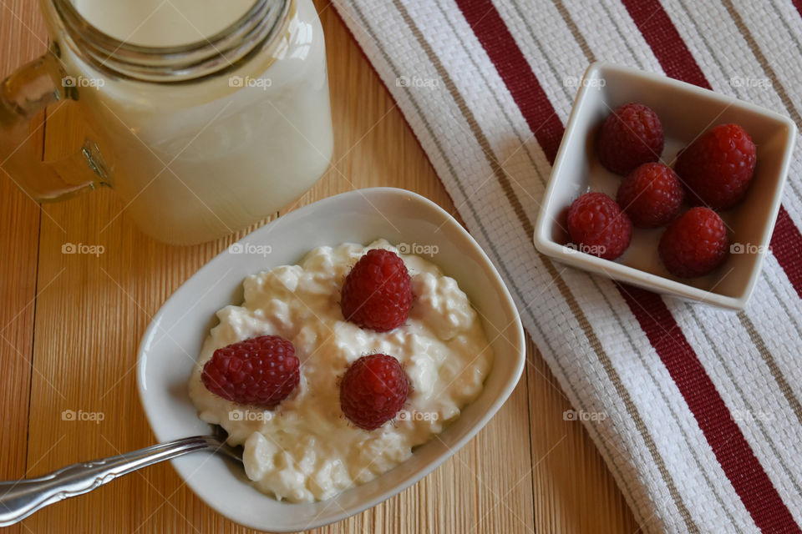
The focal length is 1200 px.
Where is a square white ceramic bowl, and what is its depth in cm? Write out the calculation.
Pixel: (679, 133)
Opposite edges: (566, 133), (769, 230)
Size in pixels = √((769 − 566)² + (230 − 133)²) = 225 px
Actual size ≈ 6.5 cm
Distance = focal length × actual size / size in pixels = 1200 × 6.5 / 225 = 34.7 cm
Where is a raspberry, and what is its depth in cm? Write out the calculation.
Pixel: (253, 371)
Opposite edges: (200, 377), (300, 365)
Size in pixels = √((300 − 200)² + (377 − 365)²) = 101 px
Actual size ≈ 2.5 cm
Distance = focal length × actual size / size in pixels = 1200 × 2.5 / 101 = 29.7 cm
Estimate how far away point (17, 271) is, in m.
0.352
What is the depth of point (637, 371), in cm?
34.2
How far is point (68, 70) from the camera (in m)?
0.290
